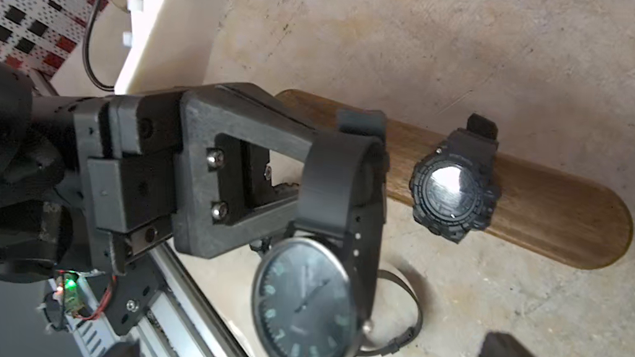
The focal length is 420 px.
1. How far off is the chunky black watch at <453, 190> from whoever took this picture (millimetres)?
It's 260 millimetres away.
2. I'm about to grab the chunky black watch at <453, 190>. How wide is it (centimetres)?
Probably around 4.9 centimetres.
